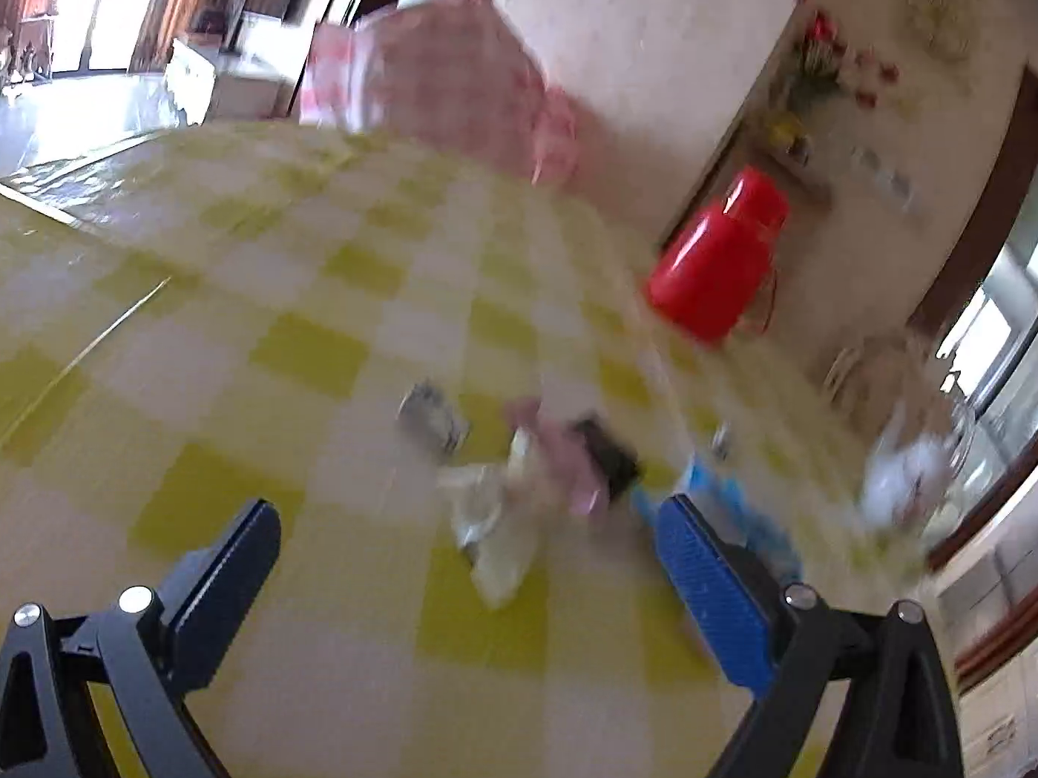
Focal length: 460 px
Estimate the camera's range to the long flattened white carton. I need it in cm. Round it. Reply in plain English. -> I don't see any long flattened white carton in this image.
Find a pink packet and give the pixel. -> column 567, row 457
